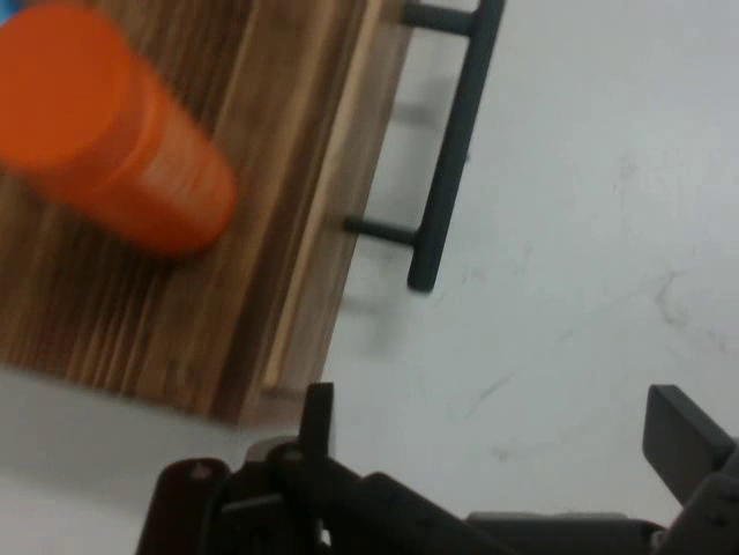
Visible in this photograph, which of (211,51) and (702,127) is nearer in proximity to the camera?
(211,51)

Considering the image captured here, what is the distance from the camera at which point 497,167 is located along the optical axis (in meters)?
0.449

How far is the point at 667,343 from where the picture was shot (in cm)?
41.4

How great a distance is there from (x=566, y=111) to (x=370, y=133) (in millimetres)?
141

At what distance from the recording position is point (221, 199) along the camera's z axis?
291 millimetres

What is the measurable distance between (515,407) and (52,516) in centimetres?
28.9

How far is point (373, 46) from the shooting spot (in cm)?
34.0

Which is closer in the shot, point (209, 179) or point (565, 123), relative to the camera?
point (209, 179)

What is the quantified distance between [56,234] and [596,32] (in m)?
0.351

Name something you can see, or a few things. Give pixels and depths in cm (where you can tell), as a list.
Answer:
- box (277, 197): 31.2 cm
- orange bottle (111, 128)

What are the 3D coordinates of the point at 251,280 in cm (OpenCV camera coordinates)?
(-5.2, 0.2, 30.7)

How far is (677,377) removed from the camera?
0.409 m

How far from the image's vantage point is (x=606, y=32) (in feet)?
1.505

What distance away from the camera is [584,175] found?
0.441 meters

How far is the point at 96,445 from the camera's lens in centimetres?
43.7

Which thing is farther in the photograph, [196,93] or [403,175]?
[403,175]

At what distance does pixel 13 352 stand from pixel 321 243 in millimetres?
146

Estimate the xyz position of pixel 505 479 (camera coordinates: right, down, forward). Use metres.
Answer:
(0.078, 0.117, 0.406)
